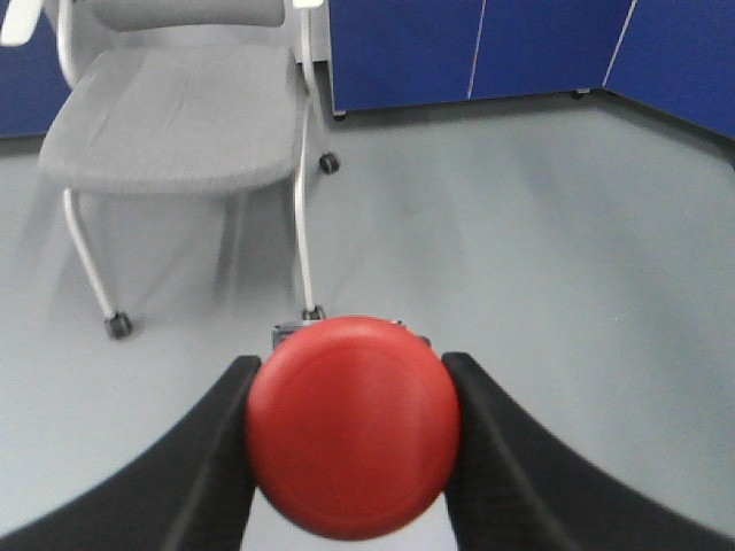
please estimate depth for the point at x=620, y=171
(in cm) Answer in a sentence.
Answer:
The distance between the lens and the point at x=620, y=171 is 156.3 cm.
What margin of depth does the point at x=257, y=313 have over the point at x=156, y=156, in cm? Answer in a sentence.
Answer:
With the point at x=156, y=156 set to zero depth, the point at x=257, y=313 sits at 28.5 cm.
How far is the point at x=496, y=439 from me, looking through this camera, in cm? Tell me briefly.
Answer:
The depth of the point at x=496, y=439 is 8.4 cm.
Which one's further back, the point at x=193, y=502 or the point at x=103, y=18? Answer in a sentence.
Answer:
Of the two, the point at x=193, y=502 and the point at x=103, y=18, the farther is the point at x=103, y=18.
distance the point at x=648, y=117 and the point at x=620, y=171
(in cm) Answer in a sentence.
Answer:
Measured point to point, the point at x=648, y=117 and the point at x=620, y=171 are 27.2 cm apart.
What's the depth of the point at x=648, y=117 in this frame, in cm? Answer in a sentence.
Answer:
Along the camera's viewing axis, the point at x=648, y=117 is 170.5 cm out.
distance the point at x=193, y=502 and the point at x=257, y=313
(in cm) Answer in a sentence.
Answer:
The real-world distance between the point at x=193, y=502 and the point at x=257, y=313 is approximately 125.0 cm.
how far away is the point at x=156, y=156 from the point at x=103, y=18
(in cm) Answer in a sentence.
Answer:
The Euclidean distance from the point at x=103, y=18 to the point at x=156, y=156 measures 40.2 cm.
